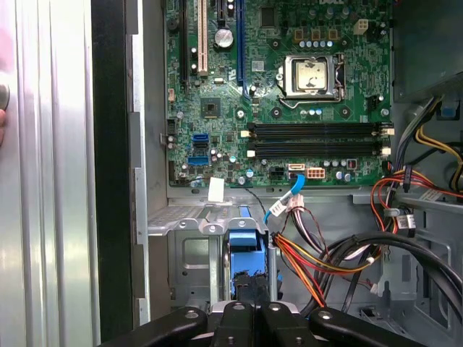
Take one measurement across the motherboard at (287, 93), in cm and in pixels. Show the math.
Physical size ≈ 24.6 cm
Opposite edges: (167, 93), (389, 93)
Size in the image = 389 - 167 = 222 px
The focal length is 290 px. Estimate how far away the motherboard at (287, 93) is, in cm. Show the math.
Depth = focal length · physical size / size in the image = 290 · 24.6 / 222 = 32.1 cm
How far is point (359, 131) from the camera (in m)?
0.310
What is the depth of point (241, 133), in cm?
29.7
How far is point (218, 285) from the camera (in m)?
0.182
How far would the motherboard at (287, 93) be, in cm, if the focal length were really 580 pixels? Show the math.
Depth = focal length · physical size / size in the image = 580 · 24.6 / 222 = 64.3 cm
